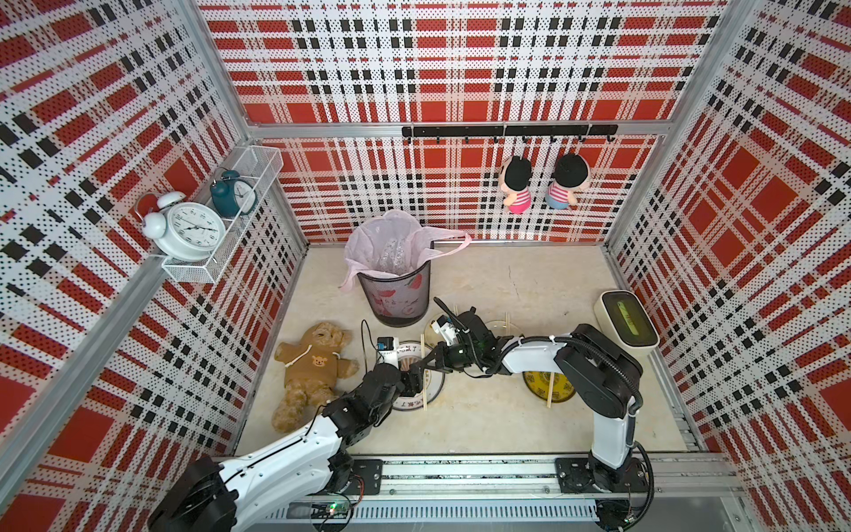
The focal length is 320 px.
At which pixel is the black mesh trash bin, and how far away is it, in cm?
(403, 300), 89.3 cm
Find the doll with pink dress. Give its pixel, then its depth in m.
(516, 191), 0.991 m
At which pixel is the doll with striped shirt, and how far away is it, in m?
(560, 194), 1.006 m
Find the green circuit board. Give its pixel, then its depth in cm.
(339, 509), 70.3 cm
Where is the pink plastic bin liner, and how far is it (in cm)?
(390, 244), 98.2 cm
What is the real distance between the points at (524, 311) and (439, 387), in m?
0.375
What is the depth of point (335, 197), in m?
1.122
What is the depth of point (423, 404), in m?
0.824
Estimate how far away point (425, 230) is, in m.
0.900
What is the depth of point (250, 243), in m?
0.962
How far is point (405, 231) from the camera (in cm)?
93.7
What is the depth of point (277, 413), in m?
0.733
